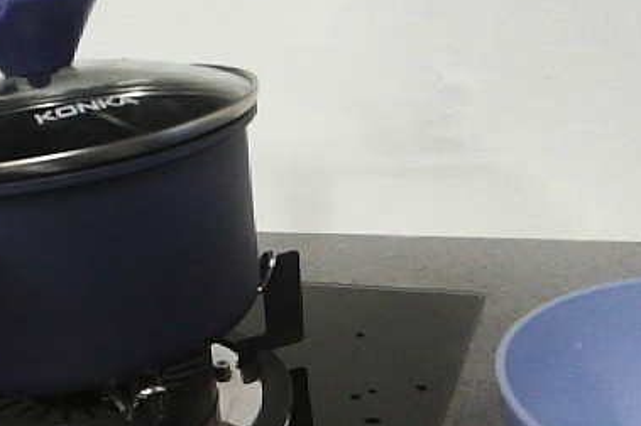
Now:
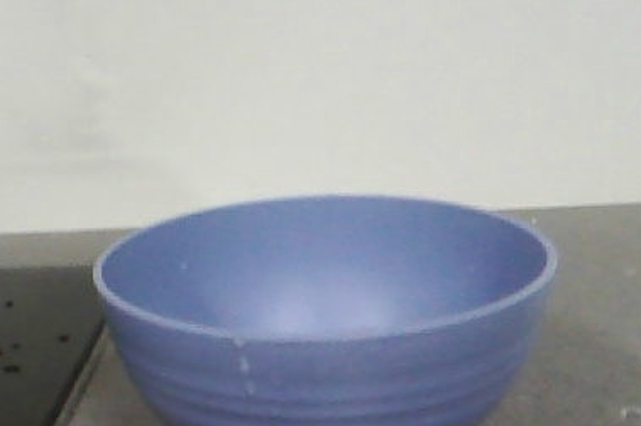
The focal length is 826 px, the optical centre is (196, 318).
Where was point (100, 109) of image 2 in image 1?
[462, 113]
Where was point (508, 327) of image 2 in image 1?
out of view
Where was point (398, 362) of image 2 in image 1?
out of view
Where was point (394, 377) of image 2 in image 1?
out of view
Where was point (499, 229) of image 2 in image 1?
out of view
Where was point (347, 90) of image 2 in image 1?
out of view
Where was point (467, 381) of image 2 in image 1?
out of view
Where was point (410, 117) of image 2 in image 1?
out of view
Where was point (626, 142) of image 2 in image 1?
out of view
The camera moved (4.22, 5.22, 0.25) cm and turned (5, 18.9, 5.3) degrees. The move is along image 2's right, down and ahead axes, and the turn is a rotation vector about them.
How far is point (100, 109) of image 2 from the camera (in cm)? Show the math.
Match in image 1: (462, 113)
Lens distortion: small
With the camera's turn undone = (462, 113) rotated by (-5, -18.9, -5.3) degrees = (164, 186)
Shift in y = 186 − 109 = 77 px
Pixels from centre = 186 − 318 = -132 px
Depth = (focal length × move down − pixels from centre × move ahead) / shift = (826 × 5.22 − (-132) × 0.25) / 77 = (4311.72 − (-33)) / 77 = 4344.72 / 77 = 56.4 cm
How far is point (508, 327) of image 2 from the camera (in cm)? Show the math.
Match in image 1: out of view, so can't triangulate
Estimated depth ≈ 22.6 cm
